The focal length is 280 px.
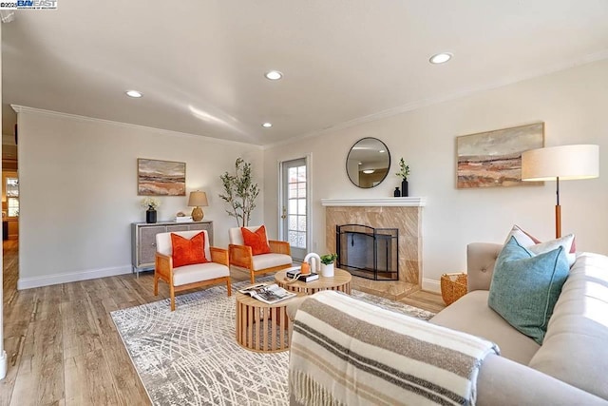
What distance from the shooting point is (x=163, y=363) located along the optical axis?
1973mm

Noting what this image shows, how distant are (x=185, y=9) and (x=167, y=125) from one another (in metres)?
3.07

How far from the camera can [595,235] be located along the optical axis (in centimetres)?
249

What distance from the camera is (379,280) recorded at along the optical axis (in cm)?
382

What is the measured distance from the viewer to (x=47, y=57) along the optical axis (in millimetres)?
2436

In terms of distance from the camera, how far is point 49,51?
2.35 m

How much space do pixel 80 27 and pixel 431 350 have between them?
288 cm

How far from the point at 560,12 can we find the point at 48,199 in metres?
5.92

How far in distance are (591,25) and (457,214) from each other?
1.95m

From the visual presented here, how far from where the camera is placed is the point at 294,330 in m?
1.03

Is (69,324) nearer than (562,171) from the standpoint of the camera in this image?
No

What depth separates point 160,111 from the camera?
12.7 feet

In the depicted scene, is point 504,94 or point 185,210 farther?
point 185,210

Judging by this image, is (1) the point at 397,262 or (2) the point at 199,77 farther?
(1) the point at 397,262

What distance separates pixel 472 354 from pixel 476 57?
2.73m

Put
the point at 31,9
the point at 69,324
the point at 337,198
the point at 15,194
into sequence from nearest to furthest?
the point at 31,9 < the point at 69,324 < the point at 337,198 < the point at 15,194

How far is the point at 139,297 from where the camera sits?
11.1ft

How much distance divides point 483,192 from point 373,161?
1499 mm

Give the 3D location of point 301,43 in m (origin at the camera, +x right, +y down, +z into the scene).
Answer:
(-0.02, -1.29, 2.24)

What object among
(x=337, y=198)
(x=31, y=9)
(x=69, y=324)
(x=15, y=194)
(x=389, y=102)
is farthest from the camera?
(x=15, y=194)

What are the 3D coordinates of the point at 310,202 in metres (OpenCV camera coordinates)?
(0.11, -0.02, 5.14)

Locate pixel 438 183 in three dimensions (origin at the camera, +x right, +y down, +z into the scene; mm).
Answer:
(1686, -250, 3471)

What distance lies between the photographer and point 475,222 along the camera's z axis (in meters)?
3.17
